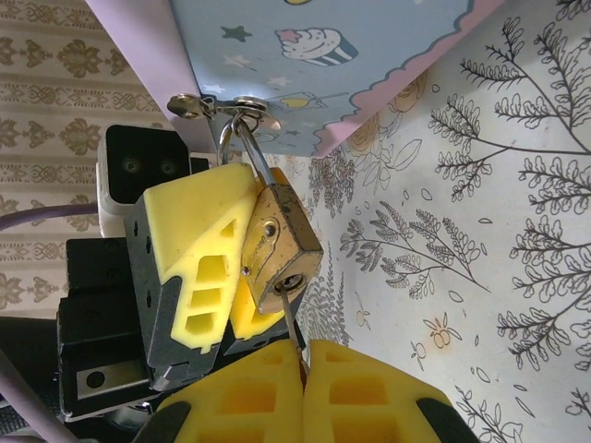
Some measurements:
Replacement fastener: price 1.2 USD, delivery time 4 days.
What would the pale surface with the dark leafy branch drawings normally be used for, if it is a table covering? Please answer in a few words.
Protecting and decorating a table
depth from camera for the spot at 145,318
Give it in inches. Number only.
4.7
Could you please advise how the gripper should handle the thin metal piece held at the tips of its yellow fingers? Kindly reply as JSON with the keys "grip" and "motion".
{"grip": "hold it firmly so it does not slip or twist in the fingers", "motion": "keep it lined up with the opening and move it slowly, without bending it"}
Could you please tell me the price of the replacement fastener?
1.2 USD
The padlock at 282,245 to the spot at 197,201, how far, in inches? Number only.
1.2
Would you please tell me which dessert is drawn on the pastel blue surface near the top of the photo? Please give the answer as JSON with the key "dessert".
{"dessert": "cupcake"}
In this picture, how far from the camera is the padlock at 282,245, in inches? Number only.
3.8
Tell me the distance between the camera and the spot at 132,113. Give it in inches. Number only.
27.0
